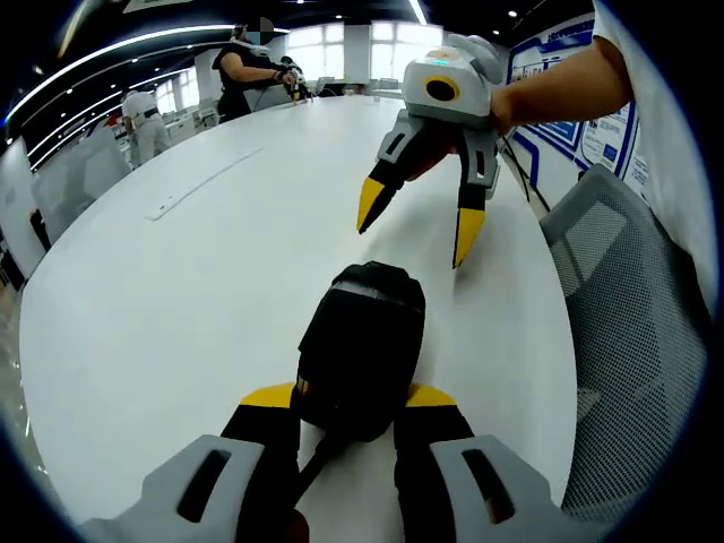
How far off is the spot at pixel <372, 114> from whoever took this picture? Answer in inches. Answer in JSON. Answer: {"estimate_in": 31.5}
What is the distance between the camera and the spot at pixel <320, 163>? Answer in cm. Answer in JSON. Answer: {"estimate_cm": 39.2}
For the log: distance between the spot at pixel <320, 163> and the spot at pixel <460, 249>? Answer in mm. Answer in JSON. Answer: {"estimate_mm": 316}
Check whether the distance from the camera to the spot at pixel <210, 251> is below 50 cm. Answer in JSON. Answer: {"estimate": true}
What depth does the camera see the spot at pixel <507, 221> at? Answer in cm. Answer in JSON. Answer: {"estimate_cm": 28.9}
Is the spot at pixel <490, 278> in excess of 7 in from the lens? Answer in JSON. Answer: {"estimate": true}
